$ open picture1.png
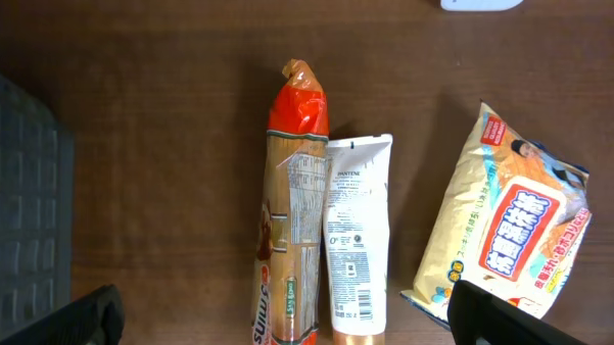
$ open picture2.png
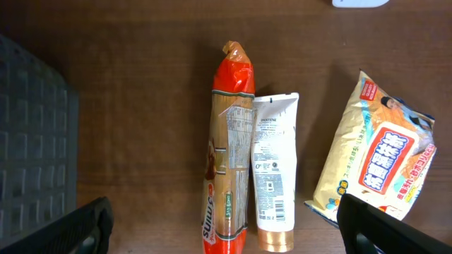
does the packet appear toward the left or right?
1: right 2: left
1

